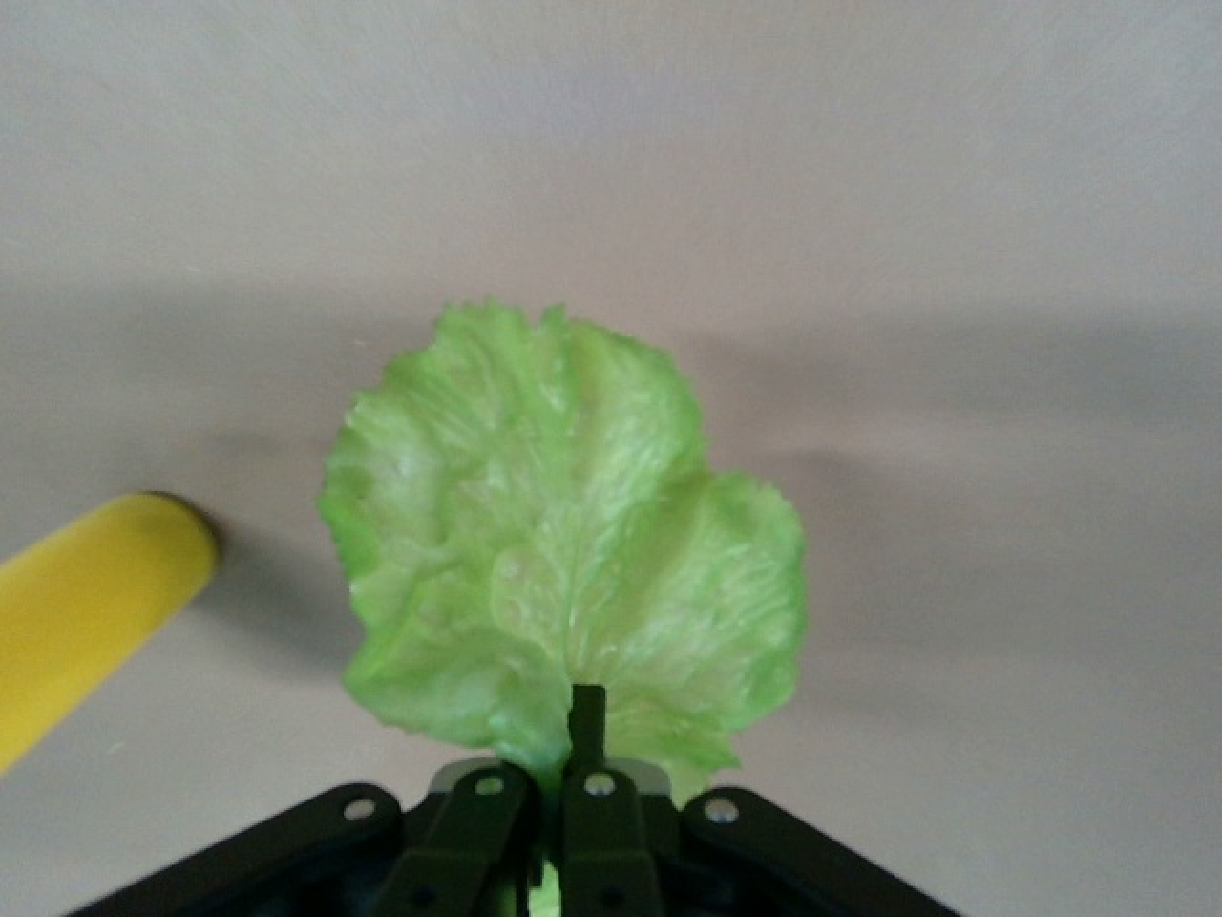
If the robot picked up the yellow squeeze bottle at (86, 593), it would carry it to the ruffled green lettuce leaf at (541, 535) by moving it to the right in the frame.
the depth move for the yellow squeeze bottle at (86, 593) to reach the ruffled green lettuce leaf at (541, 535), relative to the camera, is closer
